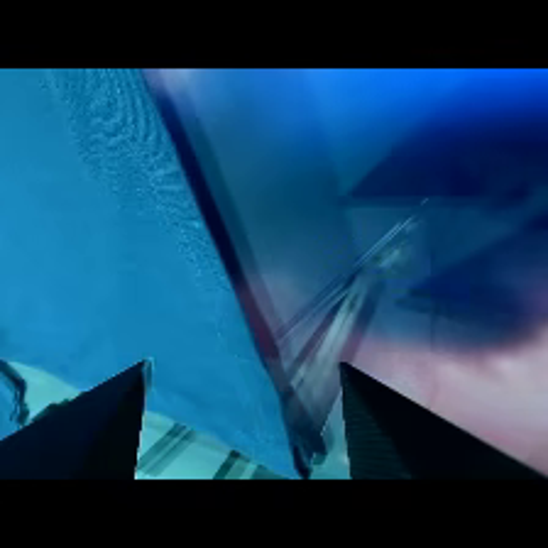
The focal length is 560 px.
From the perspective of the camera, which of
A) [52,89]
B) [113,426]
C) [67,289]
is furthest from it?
[67,289]

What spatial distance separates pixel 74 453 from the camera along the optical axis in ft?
0.435

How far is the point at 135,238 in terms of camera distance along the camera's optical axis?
10.34 inches

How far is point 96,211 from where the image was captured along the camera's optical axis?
27.1 cm

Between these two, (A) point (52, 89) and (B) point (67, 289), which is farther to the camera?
(B) point (67, 289)

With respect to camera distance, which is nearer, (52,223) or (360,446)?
(360,446)

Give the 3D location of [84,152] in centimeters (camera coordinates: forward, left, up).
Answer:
(24.9, 6.8, 6.7)

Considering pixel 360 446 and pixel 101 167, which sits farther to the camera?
pixel 101 167

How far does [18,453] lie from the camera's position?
12.8 centimetres

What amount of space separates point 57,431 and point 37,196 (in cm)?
19.4

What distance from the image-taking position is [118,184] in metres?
0.247

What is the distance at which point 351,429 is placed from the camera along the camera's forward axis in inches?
7.24

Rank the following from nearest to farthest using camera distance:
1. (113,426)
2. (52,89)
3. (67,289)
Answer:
1. (113,426)
2. (52,89)
3. (67,289)

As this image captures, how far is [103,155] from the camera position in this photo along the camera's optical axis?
0.241 m

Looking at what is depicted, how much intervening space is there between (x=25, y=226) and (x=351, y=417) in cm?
23.4

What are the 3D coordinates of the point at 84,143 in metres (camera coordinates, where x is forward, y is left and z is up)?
(0.246, 0.067, 0.071)

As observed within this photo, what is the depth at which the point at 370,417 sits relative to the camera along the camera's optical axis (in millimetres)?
162

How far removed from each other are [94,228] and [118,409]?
143 millimetres

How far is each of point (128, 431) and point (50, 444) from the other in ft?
0.147

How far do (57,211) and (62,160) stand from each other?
0.127 ft

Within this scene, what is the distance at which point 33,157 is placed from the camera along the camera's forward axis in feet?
0.918

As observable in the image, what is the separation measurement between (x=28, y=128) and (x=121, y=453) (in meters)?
0.174

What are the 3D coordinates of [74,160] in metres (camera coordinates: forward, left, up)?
(0.258, 0.075, 0.066)
